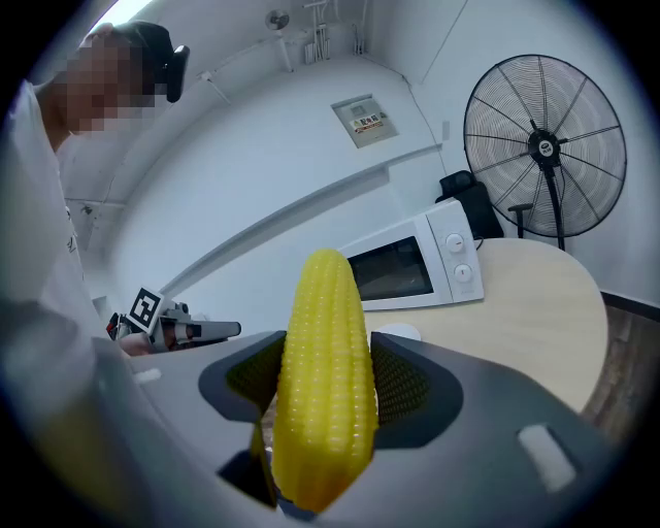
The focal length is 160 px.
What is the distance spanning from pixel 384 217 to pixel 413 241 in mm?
1103

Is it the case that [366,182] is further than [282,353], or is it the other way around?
[366,182]

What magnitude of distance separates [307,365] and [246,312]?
1808mm

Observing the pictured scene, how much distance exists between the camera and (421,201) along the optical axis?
1262 mm

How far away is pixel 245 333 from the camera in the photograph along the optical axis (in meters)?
1.567

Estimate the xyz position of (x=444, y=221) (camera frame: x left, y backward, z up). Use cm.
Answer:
(-25.3, -29.4, 8.3)

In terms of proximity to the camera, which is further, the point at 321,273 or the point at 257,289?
the point at 257,289

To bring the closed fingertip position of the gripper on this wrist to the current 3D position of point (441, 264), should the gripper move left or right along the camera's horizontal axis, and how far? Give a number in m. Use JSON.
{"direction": "right", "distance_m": 0.273}

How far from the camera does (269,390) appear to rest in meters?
0.066

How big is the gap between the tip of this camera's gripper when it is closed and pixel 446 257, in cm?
35.0

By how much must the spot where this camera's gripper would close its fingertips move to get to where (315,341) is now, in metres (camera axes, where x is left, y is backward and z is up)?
(0.000, 0.035, 0.012)

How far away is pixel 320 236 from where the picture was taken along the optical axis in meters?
1.417

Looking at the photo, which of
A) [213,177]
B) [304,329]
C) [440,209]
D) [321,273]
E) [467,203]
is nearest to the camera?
[304,329]

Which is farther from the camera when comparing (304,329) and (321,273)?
(321,273)

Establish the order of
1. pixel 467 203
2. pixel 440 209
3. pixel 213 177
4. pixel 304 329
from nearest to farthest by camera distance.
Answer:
pixel 304 329, pixel 440 209, pixel 467 203, pixel 213 177

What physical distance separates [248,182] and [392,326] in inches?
60.10

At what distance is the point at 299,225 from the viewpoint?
1416 mm

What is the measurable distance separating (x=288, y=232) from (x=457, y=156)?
1.762 metres

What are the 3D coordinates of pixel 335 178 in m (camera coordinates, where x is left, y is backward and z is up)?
(-0.046, -1.209, 0.664)

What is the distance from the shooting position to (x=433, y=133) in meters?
1.110

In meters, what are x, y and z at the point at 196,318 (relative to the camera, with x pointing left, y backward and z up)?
(1.655, -1.514, -0.735)

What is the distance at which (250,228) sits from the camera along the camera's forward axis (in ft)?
4.367

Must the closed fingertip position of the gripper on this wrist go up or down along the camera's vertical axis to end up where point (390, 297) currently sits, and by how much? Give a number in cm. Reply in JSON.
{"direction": "down", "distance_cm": 6.8}

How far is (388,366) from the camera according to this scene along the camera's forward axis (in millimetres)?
65

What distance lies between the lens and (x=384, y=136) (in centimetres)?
116.2

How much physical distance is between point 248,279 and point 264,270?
0.224m

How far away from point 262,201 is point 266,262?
57.7 centimetres
